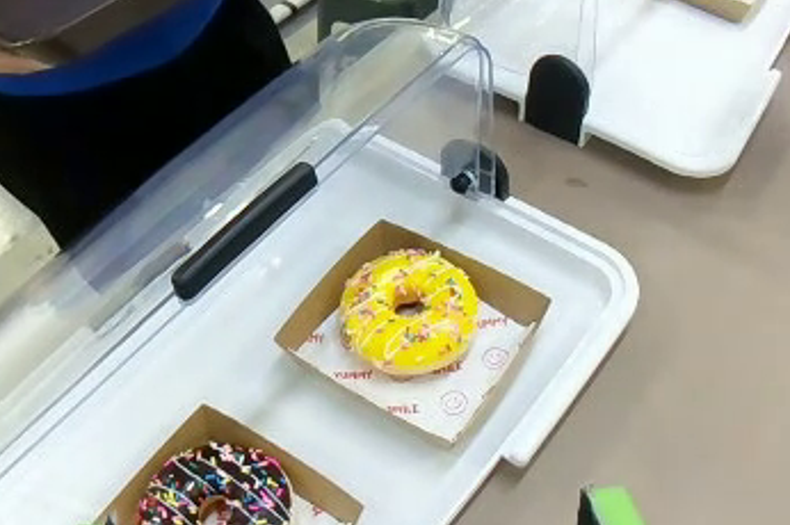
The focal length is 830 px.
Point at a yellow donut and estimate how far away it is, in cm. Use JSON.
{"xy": [409, 304], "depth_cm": 55.7}
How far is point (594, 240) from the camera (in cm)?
57.5
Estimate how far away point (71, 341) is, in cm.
38.6
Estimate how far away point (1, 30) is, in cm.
51.6
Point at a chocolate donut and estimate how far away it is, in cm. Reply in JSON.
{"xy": [218, 501], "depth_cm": 46.7}
